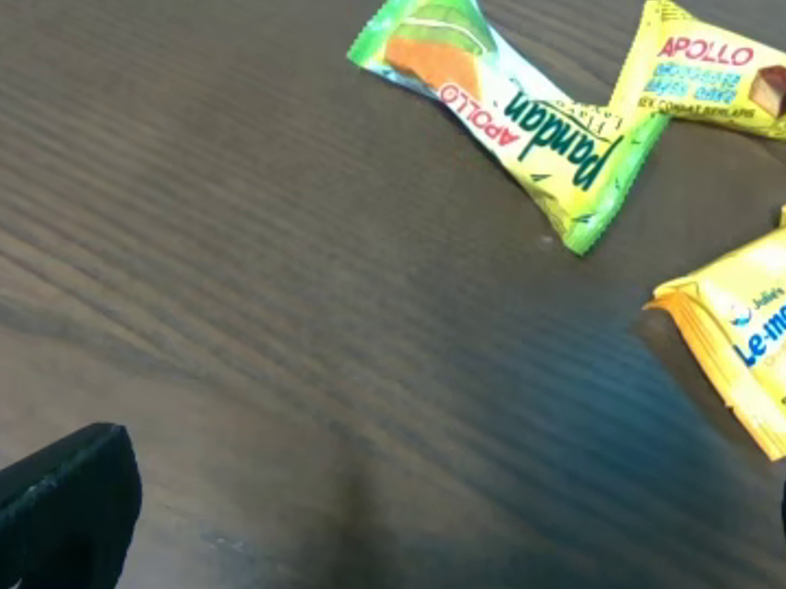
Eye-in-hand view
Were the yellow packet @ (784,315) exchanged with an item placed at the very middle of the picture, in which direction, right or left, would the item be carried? Right
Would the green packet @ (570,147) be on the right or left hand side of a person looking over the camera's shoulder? Right
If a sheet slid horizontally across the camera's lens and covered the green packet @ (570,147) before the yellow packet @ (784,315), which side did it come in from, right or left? Left
